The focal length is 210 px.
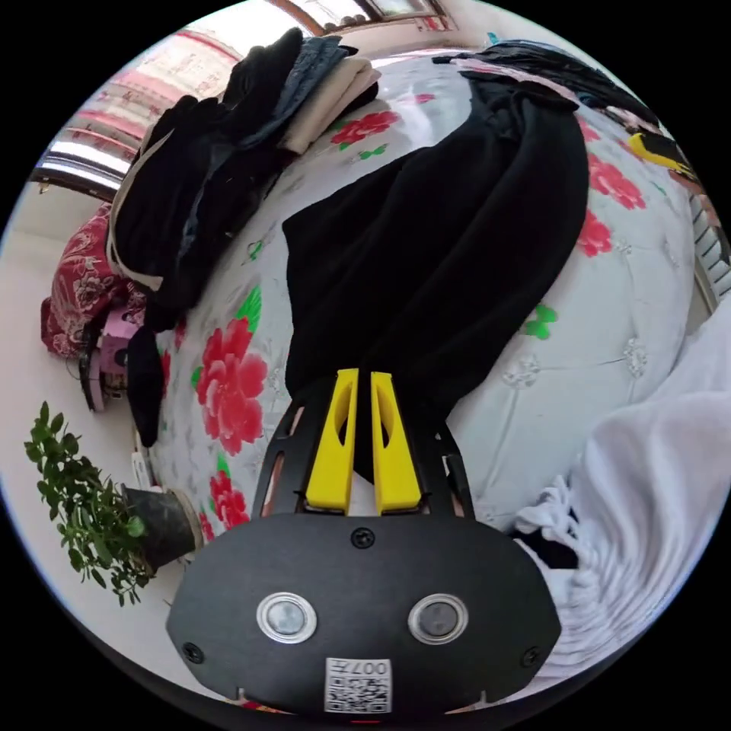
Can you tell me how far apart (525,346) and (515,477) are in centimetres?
12.2

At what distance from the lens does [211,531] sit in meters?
0.366

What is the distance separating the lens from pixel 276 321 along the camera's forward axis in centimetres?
29.7

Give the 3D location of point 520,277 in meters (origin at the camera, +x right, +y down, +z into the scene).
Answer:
(0.154, -0.095, 0.172)

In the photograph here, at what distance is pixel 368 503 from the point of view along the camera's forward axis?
8.08 inches

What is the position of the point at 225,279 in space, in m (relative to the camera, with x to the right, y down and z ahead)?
(-0.310, -0.200, 0.382)

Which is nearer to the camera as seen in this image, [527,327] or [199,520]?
[527,327]

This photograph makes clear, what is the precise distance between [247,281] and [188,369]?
28.1 cm

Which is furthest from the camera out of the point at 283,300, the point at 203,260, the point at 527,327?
the point at 203,260

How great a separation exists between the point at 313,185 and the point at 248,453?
50.3cm

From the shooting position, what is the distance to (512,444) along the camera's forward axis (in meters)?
0.160

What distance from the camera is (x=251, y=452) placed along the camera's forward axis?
30.1 centimetres

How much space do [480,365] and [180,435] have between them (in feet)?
2.238

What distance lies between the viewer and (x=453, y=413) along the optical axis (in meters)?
0.188

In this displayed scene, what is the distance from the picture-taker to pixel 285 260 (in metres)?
0.307

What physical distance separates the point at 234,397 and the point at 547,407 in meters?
0.427

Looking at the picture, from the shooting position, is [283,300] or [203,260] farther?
[203,260]

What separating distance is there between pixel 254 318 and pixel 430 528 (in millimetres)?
362

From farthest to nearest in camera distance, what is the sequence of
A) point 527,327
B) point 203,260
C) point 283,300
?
point 203,260
point 283,300
point 527,327

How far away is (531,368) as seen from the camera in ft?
0.533

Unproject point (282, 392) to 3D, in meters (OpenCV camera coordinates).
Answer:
(-0.116, 0.028, 0.280)

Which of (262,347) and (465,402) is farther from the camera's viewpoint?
(262,347)

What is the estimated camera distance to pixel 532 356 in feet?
0.535
